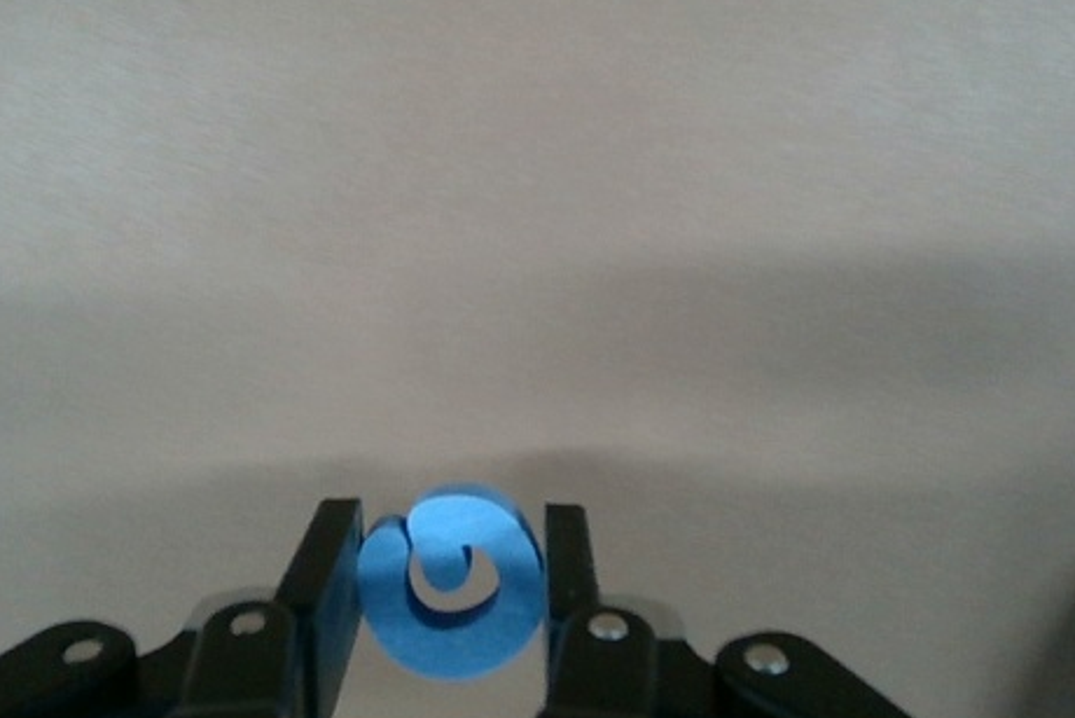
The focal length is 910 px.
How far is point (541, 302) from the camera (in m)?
0.210
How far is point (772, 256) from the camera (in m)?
0.210
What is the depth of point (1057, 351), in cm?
21.1
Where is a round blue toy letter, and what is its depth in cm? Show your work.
Position in the image: (461, 644)
Endpoints: (372, 625), (537, 543)
Apparent size = sqrt((537 - 372)**2 + (625 - 543)**2) = 184 px
Actual size ~ 3.1 cm
Depth = focal length * actual size / apparent size = 910 * 3.1 / 184 = 15.3 cm
